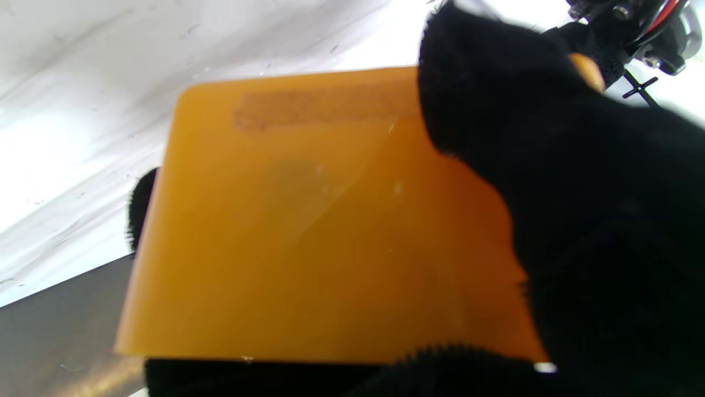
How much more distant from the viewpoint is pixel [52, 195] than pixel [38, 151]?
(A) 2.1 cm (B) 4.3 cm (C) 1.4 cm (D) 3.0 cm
B

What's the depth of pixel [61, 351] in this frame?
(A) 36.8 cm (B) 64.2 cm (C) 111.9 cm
A

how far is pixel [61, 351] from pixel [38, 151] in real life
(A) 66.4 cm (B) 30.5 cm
B

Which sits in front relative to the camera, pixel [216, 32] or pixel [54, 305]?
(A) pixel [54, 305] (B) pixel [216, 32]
B

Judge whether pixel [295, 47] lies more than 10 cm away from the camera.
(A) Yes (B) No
A

